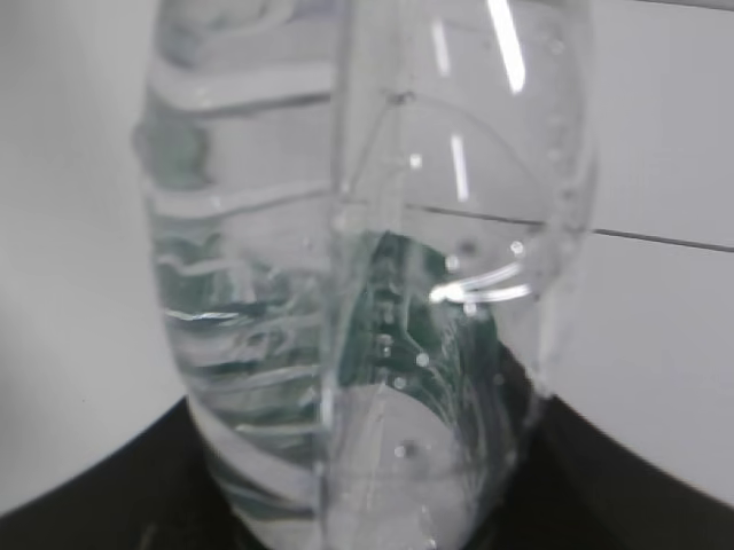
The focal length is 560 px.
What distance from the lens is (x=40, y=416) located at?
0.248 metres

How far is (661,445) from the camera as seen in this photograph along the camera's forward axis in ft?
1.056

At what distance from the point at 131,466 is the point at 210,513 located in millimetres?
14

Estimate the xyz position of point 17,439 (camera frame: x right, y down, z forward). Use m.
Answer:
(-0.145, 0.077, 0.234)

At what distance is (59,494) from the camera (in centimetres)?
6.7

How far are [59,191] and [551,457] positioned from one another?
23.7 cm

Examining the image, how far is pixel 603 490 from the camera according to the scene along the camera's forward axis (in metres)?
0.066

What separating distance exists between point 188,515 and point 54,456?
23.3 centimetres

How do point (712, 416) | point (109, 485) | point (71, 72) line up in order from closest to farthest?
1. point (109, 485)
2. point (71, 72)
3. point (712, 416)

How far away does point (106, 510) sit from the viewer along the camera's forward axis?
0.063m

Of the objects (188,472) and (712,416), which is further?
(712,416)

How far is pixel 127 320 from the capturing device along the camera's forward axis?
1.034 feet

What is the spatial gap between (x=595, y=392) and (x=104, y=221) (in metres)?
0.288

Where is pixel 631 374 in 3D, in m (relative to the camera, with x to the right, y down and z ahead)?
(0.152, 0.070, 0.328)

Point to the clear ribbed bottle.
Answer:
(367, 287)

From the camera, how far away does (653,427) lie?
32.3 cm

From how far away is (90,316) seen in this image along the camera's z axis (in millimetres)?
277

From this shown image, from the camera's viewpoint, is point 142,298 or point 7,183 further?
point 142,298
